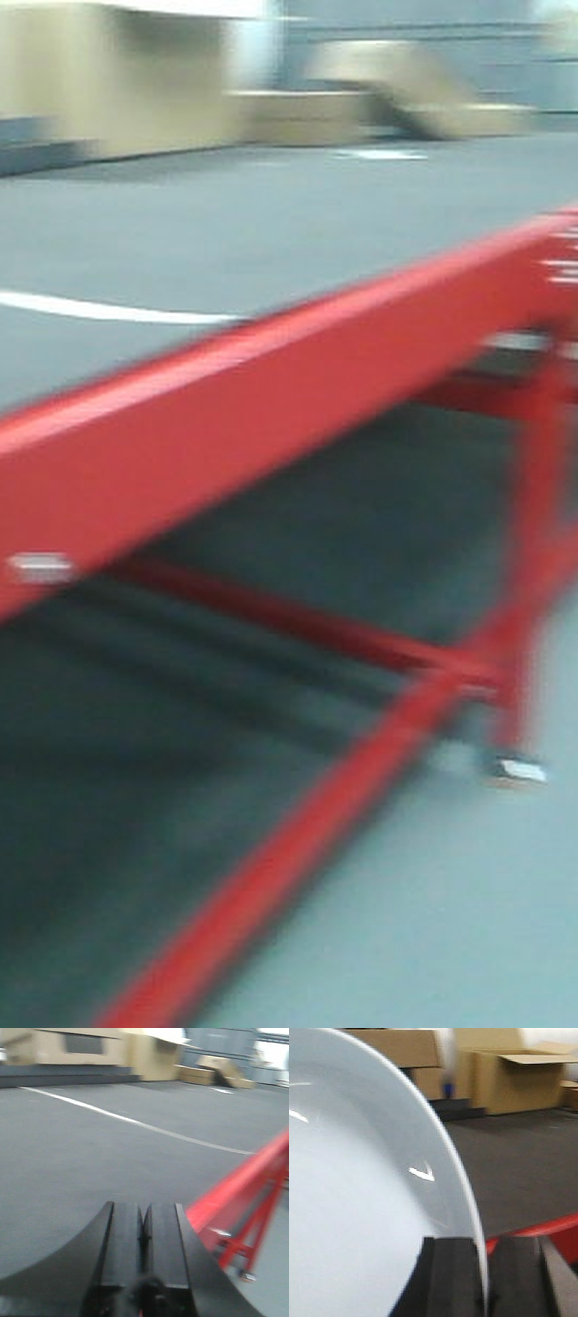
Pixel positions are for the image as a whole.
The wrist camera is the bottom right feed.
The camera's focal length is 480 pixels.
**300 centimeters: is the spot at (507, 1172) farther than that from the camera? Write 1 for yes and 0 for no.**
0

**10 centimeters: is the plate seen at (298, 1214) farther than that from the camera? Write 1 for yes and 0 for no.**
1

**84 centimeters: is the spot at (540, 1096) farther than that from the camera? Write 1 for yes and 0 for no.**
1

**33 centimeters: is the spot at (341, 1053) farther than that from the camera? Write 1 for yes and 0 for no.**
0

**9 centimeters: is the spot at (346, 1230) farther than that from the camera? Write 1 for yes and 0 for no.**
1

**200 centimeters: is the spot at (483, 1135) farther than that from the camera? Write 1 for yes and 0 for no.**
0

